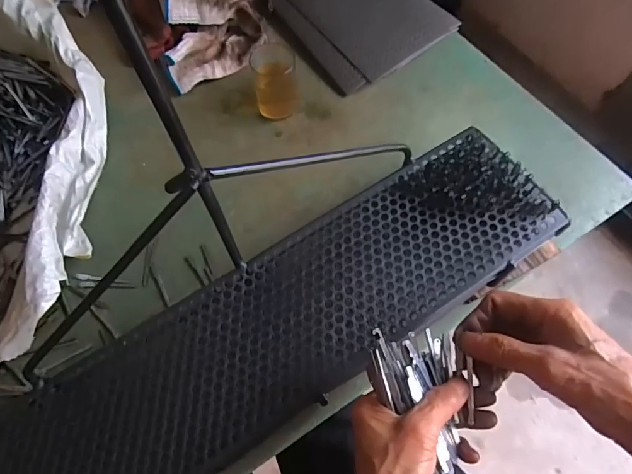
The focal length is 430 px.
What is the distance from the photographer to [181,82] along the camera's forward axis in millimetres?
603

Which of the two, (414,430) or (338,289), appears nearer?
(414,430)

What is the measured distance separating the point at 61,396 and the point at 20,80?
0.44 metres

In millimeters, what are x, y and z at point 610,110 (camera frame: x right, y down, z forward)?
(935, -401, 1390)

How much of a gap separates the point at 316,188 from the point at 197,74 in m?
0.25

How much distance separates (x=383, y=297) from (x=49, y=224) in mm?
366

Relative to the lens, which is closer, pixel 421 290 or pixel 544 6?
pixel 421 290

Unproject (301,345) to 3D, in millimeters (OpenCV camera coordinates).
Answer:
(-14, 100, 396)

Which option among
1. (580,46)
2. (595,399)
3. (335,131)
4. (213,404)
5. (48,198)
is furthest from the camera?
(580,46)

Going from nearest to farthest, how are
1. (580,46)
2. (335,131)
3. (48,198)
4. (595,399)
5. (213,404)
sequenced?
1. (595,399)
2. (213,404)
3. (48,198)
4. (335,131)
5. (580,46)

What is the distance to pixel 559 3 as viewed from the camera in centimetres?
137.1

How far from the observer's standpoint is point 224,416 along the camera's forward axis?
1.232ft

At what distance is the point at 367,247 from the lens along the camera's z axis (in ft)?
1.42

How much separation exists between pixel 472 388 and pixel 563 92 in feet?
5.08

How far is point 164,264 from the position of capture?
50.2 centimetres

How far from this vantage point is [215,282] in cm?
42.6

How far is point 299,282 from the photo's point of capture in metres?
0.42

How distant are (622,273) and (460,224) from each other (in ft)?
3.13

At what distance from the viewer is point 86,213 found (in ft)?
1.73

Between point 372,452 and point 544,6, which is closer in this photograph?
point 372,452

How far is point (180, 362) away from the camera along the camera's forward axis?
1.288ft

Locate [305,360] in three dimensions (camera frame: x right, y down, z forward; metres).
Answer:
(-0.010, 0.112, 0.389)

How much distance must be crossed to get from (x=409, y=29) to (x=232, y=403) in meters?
0.57
